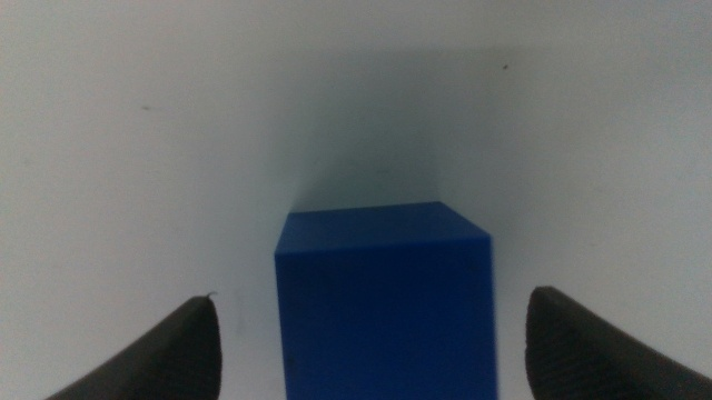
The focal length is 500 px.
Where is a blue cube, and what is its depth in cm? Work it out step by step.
Pixel: (384, 300)
Opposite edges: (280, 307), (493, 299)
Span in the image = sqrt((493 - 280)^2 + (307 - 299)^2) = 213 px
Physical span ≈ 5.5 cm
Depth = focal length * physical span / span in the image = 500 * 5.5 / 213 = 12.9 cm
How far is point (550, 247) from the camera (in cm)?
17.5
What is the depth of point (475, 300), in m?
0.129
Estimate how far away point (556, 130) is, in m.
0.169
